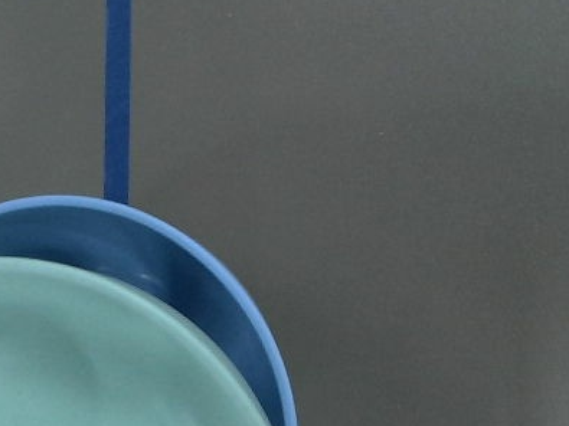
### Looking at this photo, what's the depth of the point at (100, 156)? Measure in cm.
Roughly 24.7 centimeters

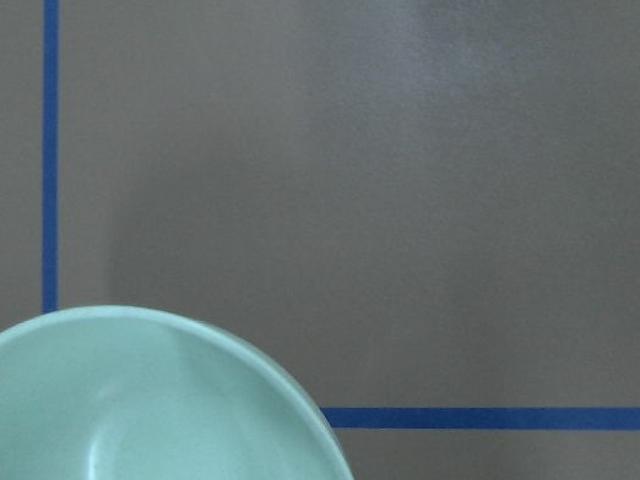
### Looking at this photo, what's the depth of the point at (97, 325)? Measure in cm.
Roughly 17.5 centimeters

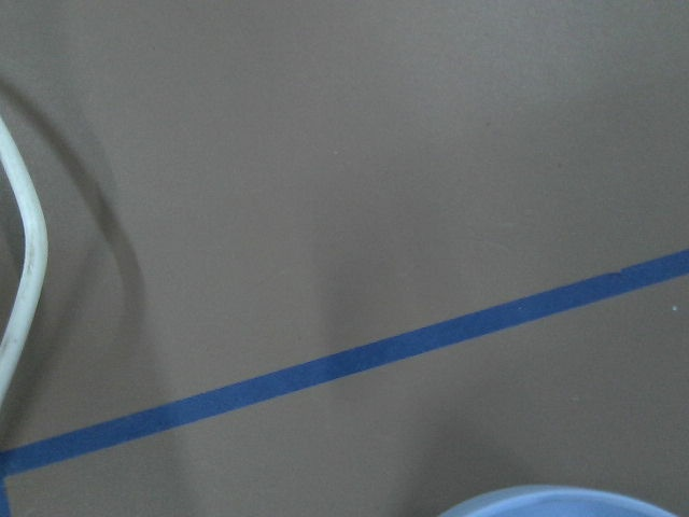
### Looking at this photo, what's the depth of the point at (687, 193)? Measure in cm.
Roughly 21.3 centimeters

